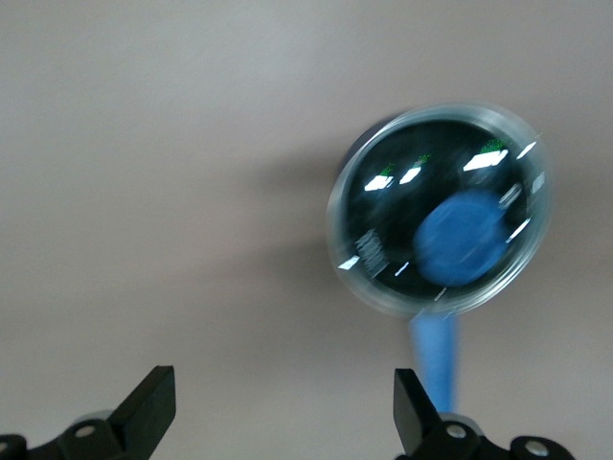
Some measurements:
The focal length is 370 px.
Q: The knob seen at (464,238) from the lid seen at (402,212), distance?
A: 46 millimetres.
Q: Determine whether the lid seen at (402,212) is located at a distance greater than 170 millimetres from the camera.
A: Yes.
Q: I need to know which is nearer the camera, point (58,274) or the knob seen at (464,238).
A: The knob seen at (464,238).
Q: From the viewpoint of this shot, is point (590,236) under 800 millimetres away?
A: Yes.
